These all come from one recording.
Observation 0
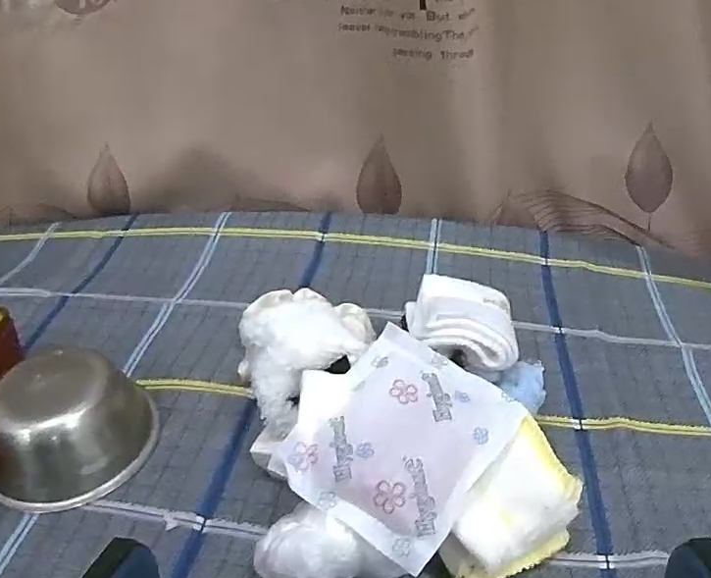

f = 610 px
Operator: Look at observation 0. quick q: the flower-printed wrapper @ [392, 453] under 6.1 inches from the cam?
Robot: No
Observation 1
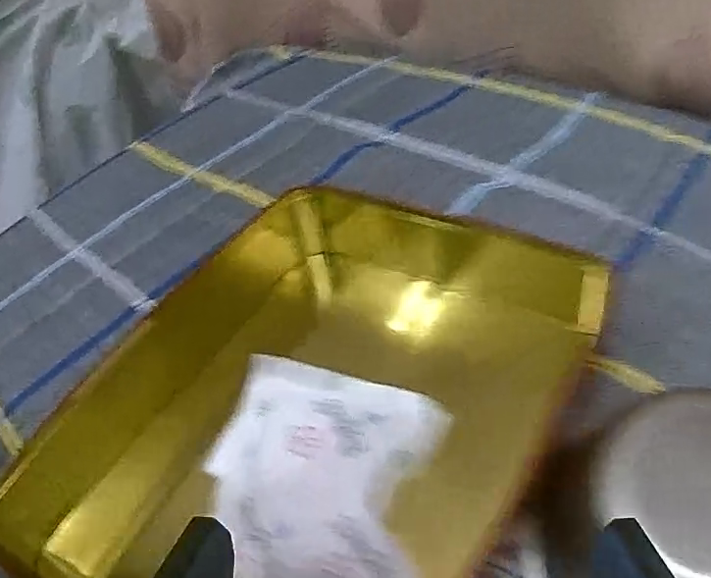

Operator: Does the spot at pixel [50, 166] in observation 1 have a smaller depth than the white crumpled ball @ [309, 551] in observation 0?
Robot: No
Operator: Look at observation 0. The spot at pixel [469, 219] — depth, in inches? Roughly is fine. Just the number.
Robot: 23
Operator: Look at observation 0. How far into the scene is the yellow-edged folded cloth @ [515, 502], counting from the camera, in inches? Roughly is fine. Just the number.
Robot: 10
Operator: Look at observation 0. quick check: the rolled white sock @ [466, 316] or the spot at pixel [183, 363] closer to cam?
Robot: rolled white sock @ [466, 316]
